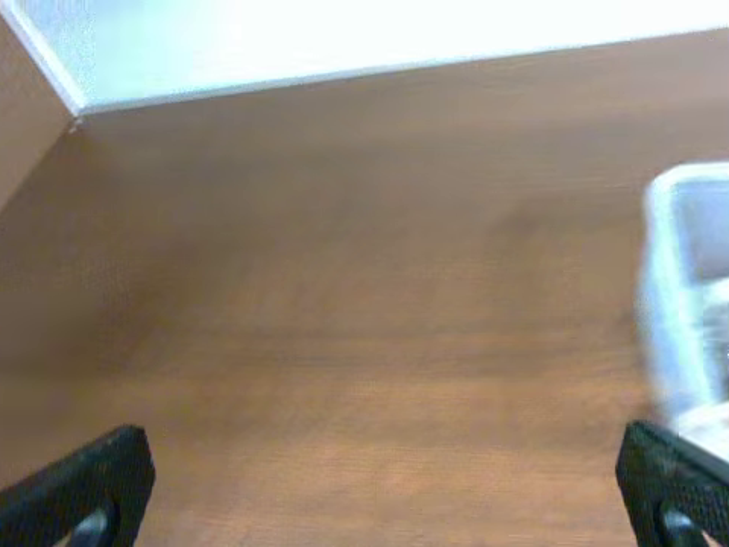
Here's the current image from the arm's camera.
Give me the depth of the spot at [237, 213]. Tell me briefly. Measured from the camera, the spot at [237, 213] is 48.8 centimetres away.
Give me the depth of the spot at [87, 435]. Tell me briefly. Measured from the camera, the spot at [87, 435] is 36.5 centimetres away.
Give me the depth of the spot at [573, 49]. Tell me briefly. Measured from the camera, the spot at [573, 49] is 54.5 centimetres away.
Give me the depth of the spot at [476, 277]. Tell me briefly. Measured from the camera, the spot at [476, 277] is 37.7 centimetres away.
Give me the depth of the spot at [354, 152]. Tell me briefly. Measured from the camera, the spot at [354, 152] is 51.1 centimetres away.
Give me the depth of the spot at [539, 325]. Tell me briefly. Measured from the camera, the spot at [539, 325] is 33.8 centimetres away.
